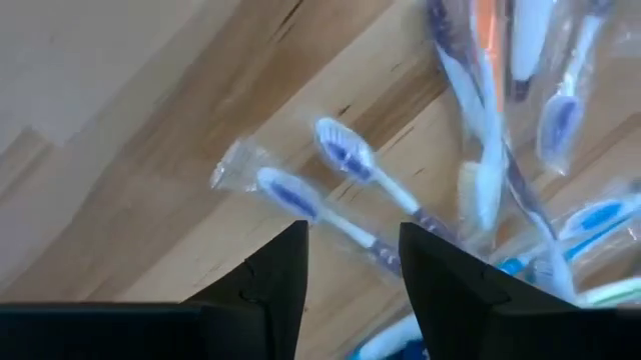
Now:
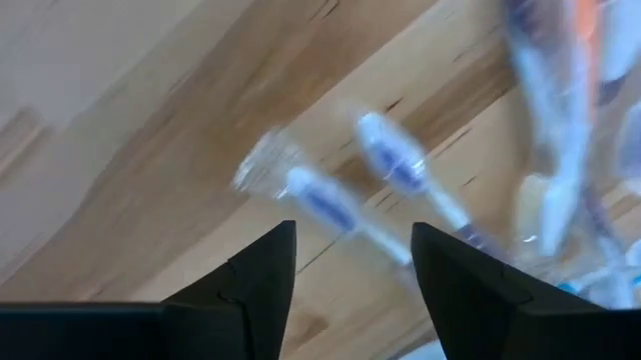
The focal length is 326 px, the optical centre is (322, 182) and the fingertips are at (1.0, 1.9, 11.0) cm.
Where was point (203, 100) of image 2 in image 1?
[182, 114]
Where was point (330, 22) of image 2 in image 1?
[285, 43]
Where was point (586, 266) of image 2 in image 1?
[527, 242]
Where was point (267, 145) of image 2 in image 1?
[239, 149]
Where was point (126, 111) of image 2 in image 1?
[117, 126]
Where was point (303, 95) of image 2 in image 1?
[267, 106]
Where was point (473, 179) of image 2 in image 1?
[420, 171]
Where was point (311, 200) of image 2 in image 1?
[280, 195]
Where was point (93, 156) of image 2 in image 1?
[89, 167]
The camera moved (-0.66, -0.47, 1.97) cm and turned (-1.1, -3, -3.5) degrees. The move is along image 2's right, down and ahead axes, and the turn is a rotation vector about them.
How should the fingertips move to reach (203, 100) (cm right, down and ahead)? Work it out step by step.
In image 1: (182, 114)
Lens distortion: small
Corrected for the turn = (182, 114) rotated by (1.1, 3, 3.5) degrees = (206, 101)
Parallax in x = 206 - 203 = 3 px, too small to triangulate
Depth by eye: about 9.7 cm
Right of the camera = (x - centre x) * depth / focal length = (203 - 322) * 9.7 / 326 = -3.5 cm
Down from the camera = (y - centre y) * depth / focal length = (100 - 182) * 9.7 / 326 = -2.4 cm
From the fingertips = (right, down, depth) - fingertips = (-3.5, -2.4, 9.7) - (1.0, 1.9, 11.0) = (-4.5, -4.3, -1.3) cm
Between the fingers? no
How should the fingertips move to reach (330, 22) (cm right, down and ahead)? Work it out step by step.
In image 1: (285, 43)
Lens distortion: small
Corrected for the turn = (285, 43) rotated by (1.1, 3, 3.5) degrees = (311, 35)
Parallax in x = 311 - 330 = -19 px
Pixels from centre = 311 - 322 = -11 px
Depth = (focal length * move right - pixels from centre * move ahead) / parallax = (326 * (-0.66) - (-11) * 1.97) / (-19) = (-215.16 - (-21.67)) / (-19) = -193.49 / (-19) = 10.2 cm
Right of the camera = (x - centre x) * depth / focal length = (330 - 322) * 10.2 / 326 = 0.3 cm
Down from the camera = (y - centre y) * depth / focal length = (22 - 182) * 10.2 / 326 = -5.0 cm
From the fingertips = (right, down, depth) - fingertips = (0.3, -5.0, 10.2) - (1.0, 1.9, 11.0) = (-0.7, -6.9, -0.8) cm
Between the fingers? no
